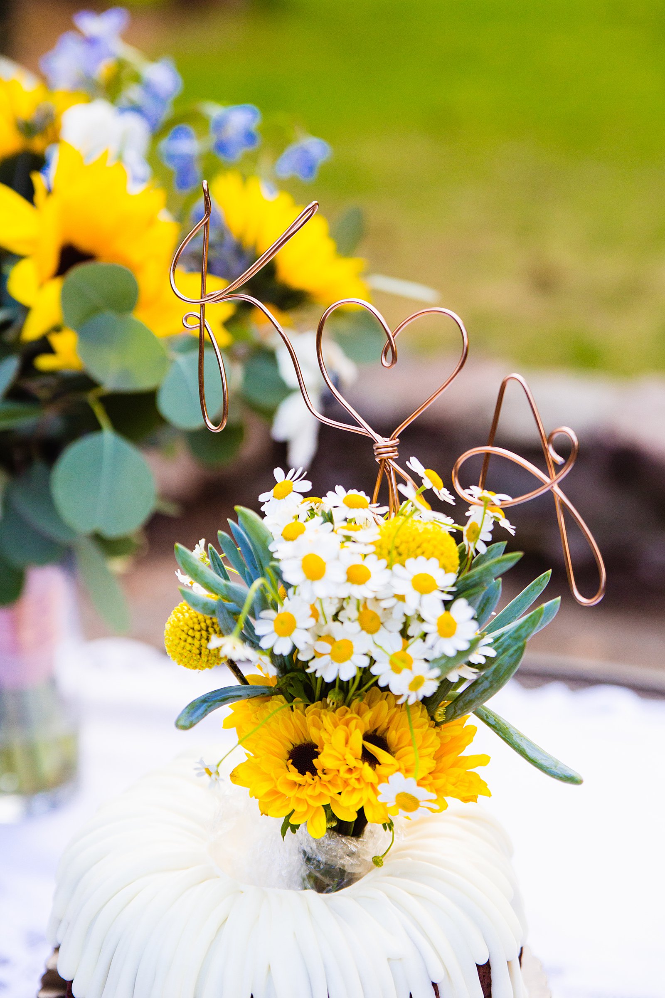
> What's the range from the camera to the yellow sunflower at pixel (392, 752)?
55 cm from the camera.
> Find the distance between the yellow craspedia ball at pixel (416, 542) and the camera.
Estimated at 53 cm.
> Distance of the small flower arrangement at pixel (356, 650) from camera < 30 cm? Reply YES or NO.
NO
